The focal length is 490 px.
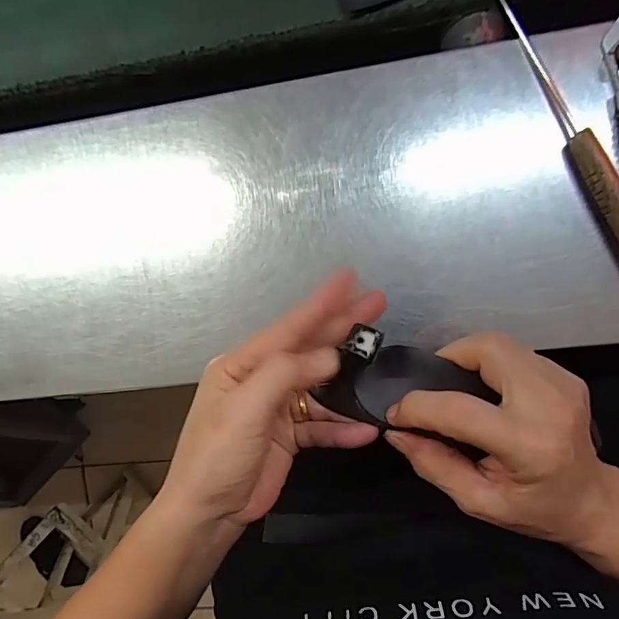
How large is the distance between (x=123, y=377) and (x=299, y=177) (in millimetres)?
199

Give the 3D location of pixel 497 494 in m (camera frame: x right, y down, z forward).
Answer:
(0.099, 0.097, 0.242)

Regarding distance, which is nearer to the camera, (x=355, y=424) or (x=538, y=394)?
(x=538, y=394)

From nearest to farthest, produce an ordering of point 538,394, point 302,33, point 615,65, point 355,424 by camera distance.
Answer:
1. point 538,394
2. point 355,424
3. point 615,65
4. point 302,33

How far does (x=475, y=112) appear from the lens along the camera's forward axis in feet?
1.171

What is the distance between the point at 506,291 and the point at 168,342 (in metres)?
0.244

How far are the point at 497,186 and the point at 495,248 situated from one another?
0.130ft

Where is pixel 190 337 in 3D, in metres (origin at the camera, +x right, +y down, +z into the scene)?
(-0.088, 0.024, 0.372)

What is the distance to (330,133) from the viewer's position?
0.369 meters

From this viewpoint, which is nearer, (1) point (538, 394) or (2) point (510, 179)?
(1) point (538, 394)

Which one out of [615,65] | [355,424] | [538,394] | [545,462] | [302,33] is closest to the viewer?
[545,462]

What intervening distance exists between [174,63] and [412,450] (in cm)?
33.0

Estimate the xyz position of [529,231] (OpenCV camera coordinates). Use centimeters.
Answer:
(14.7, -4.7, 34.3)

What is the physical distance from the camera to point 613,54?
34.1 cm

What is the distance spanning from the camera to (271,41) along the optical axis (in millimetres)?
397

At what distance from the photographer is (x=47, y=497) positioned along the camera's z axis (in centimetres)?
125.6

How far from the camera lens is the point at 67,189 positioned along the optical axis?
0.393 m

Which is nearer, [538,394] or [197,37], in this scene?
[538,394]

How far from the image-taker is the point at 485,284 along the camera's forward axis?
345 mm

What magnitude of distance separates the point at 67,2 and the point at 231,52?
0.433ft

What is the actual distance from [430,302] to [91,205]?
257 mm

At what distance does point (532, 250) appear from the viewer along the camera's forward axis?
1.123ft

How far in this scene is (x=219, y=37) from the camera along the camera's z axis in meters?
0.402
